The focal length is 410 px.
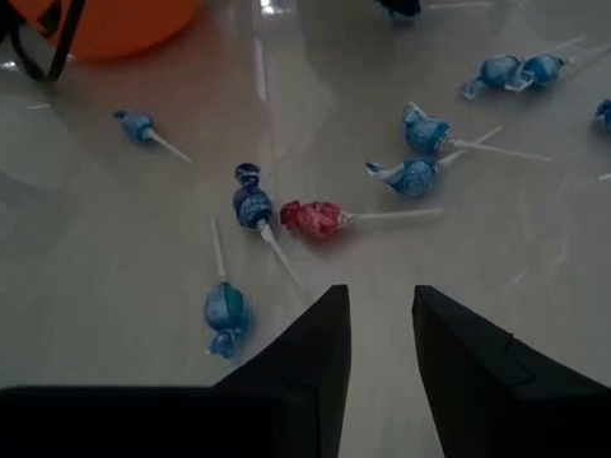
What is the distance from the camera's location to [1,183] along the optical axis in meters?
0.311

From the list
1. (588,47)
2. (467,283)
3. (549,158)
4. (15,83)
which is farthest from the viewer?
(15,83)

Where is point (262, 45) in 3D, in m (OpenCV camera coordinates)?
(-0.035, -0.154, 0.351)

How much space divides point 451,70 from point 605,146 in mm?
112

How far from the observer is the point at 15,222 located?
0.282 meters

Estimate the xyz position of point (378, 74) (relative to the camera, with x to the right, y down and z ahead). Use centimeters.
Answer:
(5.2, -11.0, 29.1)

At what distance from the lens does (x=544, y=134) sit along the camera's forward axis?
0.222 meters

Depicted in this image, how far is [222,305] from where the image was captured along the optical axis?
0.186m

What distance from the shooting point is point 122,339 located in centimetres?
20.9

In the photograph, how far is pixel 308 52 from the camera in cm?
32.8

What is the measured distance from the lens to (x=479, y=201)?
206 millimetres

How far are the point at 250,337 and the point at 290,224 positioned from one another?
2.38 inches

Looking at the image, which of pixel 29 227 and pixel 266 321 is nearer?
pixel 266 321

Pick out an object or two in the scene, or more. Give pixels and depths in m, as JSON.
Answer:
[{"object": "red lollipop", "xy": [315, 219], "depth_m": 0.205}]

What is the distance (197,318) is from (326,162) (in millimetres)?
114

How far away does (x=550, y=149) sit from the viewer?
0.215 meters

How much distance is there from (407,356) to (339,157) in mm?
128

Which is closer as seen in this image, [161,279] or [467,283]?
[467,283]
